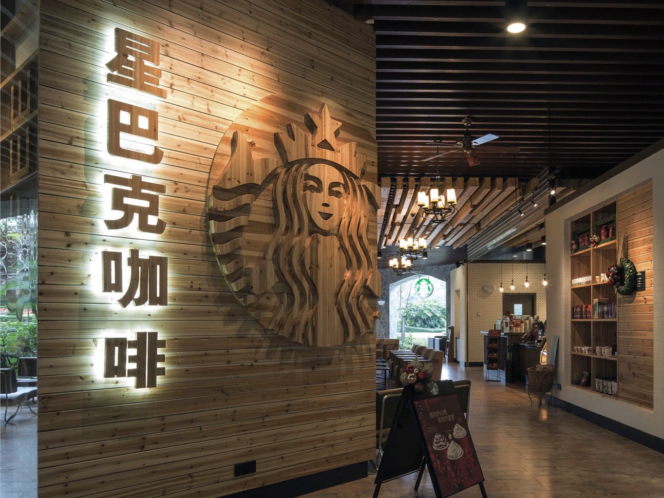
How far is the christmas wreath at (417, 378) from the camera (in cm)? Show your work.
Opposite edges: (400, 381), (435, 381)
Actual size ≈ 28.4 cm
Size in the image = 435 - 400 = 35 px
Focal length ≈ 580 px
Distance = focal length × actual size / size in the image = 580 × 28.4 / 35 = 470.6 cm
